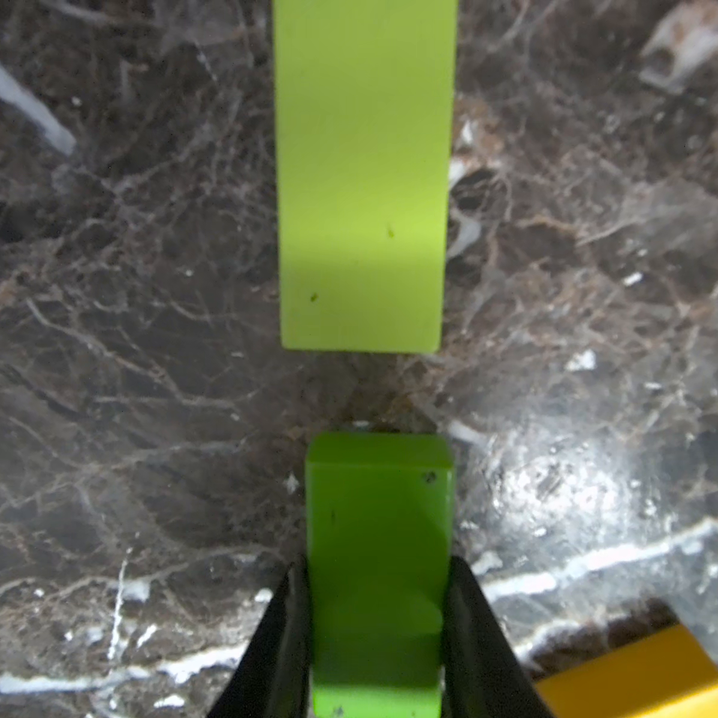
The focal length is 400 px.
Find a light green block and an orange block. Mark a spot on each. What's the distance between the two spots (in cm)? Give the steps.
Light green block: at (363, 56), depth ≈ 6.6 cm
Orange block: at (655, 680), depth ≈ 9.0 cm
Gap across the image ≈ 13.1 cm
Depth gap = 9.0 - 6.6 = 2.4 cm
Distance = sqrt(gap across the image^2 + depth gap^2) = sqrt(13.1^2 + 2.4^2) = 13.3 cm
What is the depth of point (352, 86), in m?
0.067
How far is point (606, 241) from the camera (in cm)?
8.2
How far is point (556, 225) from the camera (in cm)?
8.2
